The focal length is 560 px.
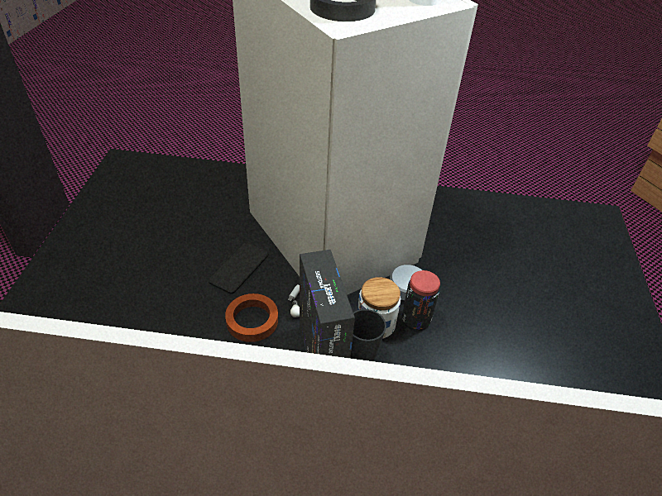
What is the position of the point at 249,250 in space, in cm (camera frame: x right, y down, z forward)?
(-19.2, 0.7, 131.2)

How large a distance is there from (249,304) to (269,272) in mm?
108

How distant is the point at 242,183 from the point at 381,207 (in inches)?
20.90

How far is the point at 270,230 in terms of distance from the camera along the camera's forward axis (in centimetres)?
133.5

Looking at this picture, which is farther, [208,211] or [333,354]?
[208,211]

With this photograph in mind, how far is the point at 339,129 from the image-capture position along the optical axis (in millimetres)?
906

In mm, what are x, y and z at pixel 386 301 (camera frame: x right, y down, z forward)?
(107, 104, 1089)

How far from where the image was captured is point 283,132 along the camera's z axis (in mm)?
1062

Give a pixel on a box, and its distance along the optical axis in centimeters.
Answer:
(324, 307), 92.9 centimeters

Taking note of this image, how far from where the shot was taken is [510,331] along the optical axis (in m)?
1.19

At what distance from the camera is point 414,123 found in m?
1.00

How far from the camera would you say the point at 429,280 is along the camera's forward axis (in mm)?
1113

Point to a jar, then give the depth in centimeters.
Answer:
(420, 299), 110.6 centimeters

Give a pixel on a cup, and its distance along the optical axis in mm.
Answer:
[366, 330], 1110 mm

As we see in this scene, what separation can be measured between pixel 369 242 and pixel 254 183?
0.33m

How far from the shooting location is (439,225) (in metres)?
1.42

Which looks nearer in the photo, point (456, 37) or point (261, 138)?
point (456, 37)

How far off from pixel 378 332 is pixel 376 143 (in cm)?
36.7

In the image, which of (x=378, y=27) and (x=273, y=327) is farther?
(x=273, y=327)

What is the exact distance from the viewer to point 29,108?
217.4cm
